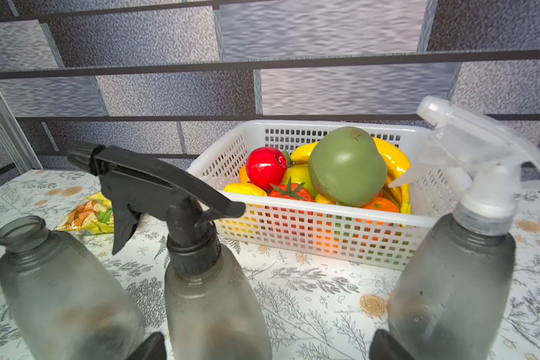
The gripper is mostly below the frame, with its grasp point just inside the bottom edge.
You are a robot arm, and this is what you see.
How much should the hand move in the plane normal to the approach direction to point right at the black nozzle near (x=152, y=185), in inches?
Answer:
left 2.3; up 1.5
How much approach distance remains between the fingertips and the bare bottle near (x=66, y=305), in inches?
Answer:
2.9
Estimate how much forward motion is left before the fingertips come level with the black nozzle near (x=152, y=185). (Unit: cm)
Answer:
5.6
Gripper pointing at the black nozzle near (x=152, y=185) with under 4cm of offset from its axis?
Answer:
no
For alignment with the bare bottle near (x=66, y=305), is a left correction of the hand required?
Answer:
yes
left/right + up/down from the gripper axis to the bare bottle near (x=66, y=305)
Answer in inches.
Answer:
left 6.0; down 2.5
